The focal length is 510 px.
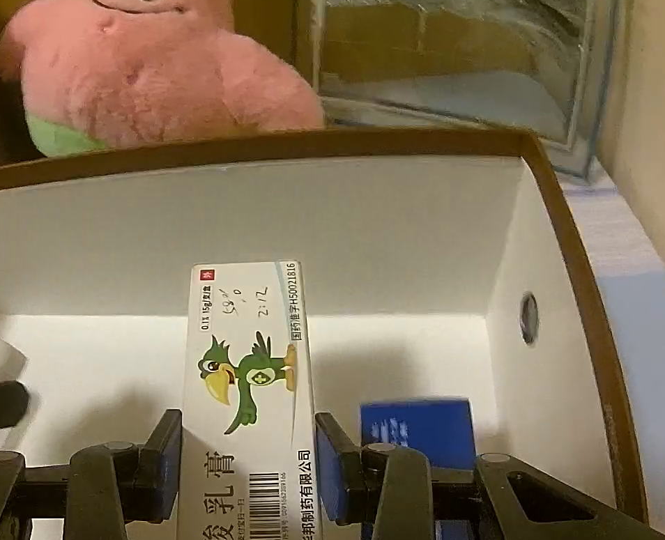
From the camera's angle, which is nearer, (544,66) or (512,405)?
(512,405)

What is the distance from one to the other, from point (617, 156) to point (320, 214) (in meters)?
0.260

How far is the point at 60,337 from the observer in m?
0.275

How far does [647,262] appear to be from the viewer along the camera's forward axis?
0.294m

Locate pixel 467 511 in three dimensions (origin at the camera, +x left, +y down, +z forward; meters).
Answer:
(-0.025, 0.042, 0.084)

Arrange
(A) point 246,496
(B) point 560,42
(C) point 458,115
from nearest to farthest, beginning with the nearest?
1. (A) point 246,496
2. (B) point 560,42
3. (C) point 458,115

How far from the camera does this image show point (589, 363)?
5.37 inches

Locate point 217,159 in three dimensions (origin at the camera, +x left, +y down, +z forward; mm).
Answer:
(44, -43, 198)

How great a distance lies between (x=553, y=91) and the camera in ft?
1.011

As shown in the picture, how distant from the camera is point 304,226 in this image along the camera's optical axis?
8.84 inches

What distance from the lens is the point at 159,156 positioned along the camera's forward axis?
0.197 m

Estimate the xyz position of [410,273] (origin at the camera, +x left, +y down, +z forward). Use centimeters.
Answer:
(-3.7, 0.1, 24.8)

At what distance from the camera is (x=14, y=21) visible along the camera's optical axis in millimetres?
292

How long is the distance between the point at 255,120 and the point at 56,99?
0.119 meters

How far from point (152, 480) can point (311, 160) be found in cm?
13.8

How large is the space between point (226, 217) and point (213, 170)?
26 mm

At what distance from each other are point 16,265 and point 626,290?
35.2 cm

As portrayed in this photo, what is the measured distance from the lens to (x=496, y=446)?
22.8 centimetres

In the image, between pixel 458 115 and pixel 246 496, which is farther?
pixel 458 115

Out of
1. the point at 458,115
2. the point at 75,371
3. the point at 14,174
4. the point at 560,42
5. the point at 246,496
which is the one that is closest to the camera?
the point at 246,496

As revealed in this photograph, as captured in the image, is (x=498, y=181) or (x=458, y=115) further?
(x=458, y=115)

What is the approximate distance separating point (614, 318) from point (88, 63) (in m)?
0.327

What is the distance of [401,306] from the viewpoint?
0.268 metres
